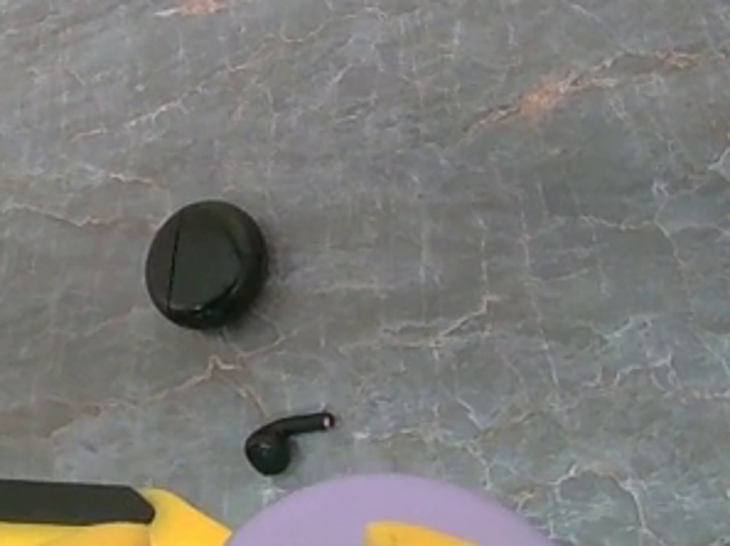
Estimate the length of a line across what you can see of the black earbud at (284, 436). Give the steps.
Physical size ≈ 2.7 cm
Edge pixels: (252, 466), (310, 413)
Apparent size = sqrt((310 - 252)^2 + (466 - 413)^2) = 79 px
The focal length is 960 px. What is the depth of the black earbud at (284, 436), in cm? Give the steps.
Distance = focal length * physical size / apparent size = 960 * 2.7 / 79 = 32.8 cm
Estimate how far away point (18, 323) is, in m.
0.42
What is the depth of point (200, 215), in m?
0.36
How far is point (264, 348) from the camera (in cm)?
35.3
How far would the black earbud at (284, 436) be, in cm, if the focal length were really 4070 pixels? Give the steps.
Distance = focal length * physical size / apparent size = 4070 * 2.7 / 79 = 139.1 cm
